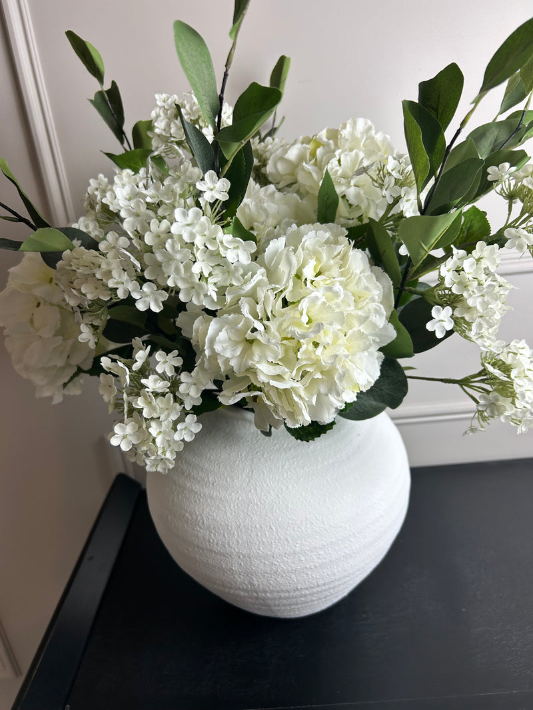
- Tell which is farther away: the eucalyptus leaf at pixel (x=198, y=69) or the white ceramic vase.
A) the white ceramic vase B) the eucalyptus leaf
- A) the white ceramic vase
- Tell which is farther away: the surface at (x=418, y=546) or the surface at (x=350, y=351).
A) the surface at (x=350, y=351) B) the surface at (x=418, y=546)
- B) the surface at (x=418, y=546)
- Tell which is farther away: the surface at (x=331, y=281) or the surface at (x=228, y=535).
A) the surface at (x=331, y=281) B) the surface at (x=228, y=535)
- B) the surface at (x=228, y=535)
- What is the distance between the surface at (x=228, y=535) and the white ceramic vase at pixel (x=281, y=509), measured point to point?
A) 0.7 inches B) 3.7 inches C) 1.2 inches D) 2.1 inches
- D) 2.1 inches
- If you stretched a string from the surface at (x=418, y=546) straight to the eucalyptus leaf at pixel (x=198, y=69), how long would it be?
A) 13.1 inches B) 23.9 inches
- B) 23.9 inches
